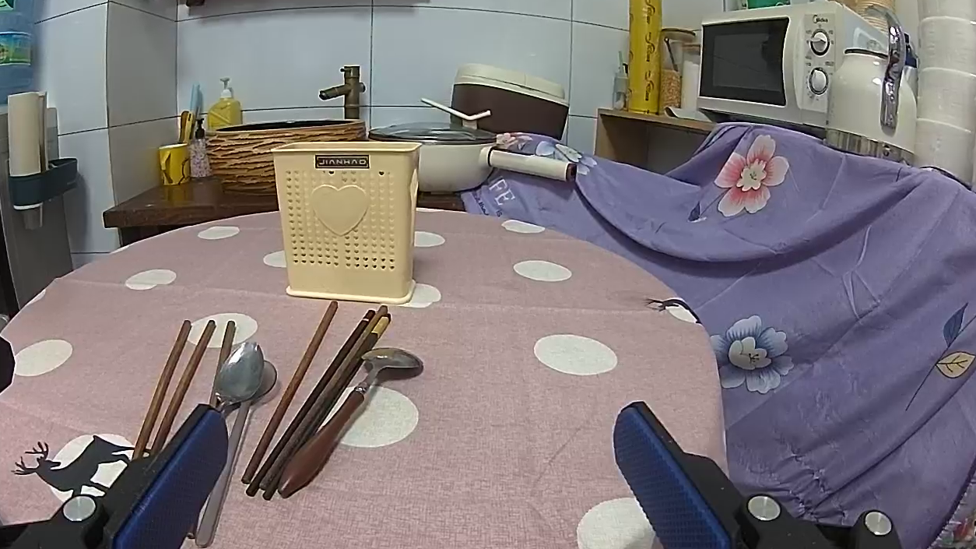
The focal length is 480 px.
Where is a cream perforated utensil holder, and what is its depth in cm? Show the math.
Location: (347, 195)
Opposite edges: (342, 299), (346, 142)
Apparent size = √((346 - 342)² + (299 - 142)²) = 157 px
Real size ≈ 15.9 cm
Distance = focal length × real size / apparent size = 480 × 15.9 / 157 = 48.6 cm
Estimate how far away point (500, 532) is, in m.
0.214
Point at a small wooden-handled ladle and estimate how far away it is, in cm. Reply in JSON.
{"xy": [308, 462], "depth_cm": 25.2}
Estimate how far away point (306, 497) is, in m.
0.236
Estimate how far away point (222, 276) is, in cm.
54.5
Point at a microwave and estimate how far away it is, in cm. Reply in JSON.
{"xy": [767, 61], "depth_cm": 71.7}
